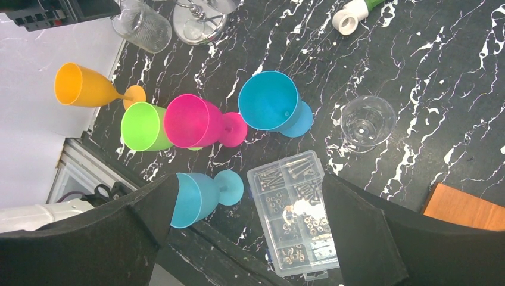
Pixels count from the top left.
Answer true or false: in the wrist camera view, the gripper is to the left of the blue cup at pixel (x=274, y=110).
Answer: True
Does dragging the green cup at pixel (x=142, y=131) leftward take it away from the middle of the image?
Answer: Yes
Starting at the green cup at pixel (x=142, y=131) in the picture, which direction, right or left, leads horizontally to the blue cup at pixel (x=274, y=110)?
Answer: Right
